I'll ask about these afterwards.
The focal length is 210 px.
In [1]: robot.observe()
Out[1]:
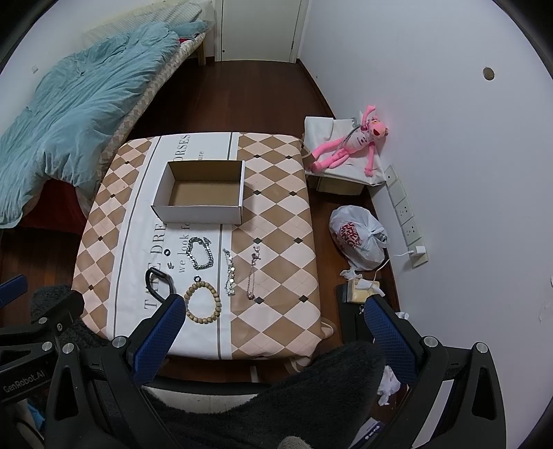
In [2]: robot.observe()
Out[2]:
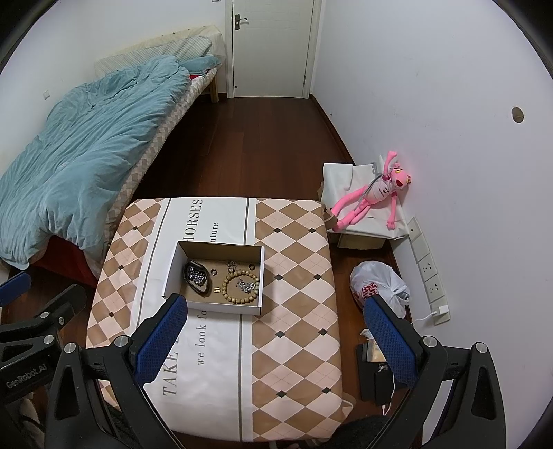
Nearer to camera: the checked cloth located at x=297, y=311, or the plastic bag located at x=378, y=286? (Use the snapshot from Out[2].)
The checked cloth.

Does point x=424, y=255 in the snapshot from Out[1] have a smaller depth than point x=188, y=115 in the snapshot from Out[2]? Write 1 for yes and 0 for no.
1

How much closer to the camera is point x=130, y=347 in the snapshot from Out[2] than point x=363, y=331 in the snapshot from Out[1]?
0.698 meters.

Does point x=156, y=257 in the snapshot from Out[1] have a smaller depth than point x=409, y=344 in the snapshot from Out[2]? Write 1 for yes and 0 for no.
0

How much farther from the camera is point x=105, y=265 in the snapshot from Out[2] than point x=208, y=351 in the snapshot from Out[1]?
0.088 meters.

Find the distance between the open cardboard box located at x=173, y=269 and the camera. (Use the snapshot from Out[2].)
0.376 meters.

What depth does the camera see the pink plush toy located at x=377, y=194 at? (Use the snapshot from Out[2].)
0.849 meters.

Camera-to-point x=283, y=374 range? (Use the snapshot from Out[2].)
0.334 meters.

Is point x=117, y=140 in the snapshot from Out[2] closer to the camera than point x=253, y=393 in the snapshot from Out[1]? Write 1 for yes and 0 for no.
0

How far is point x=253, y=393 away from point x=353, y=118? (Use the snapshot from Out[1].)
1.265 meters.

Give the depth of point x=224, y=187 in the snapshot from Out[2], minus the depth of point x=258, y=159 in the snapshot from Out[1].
0.678 meters.

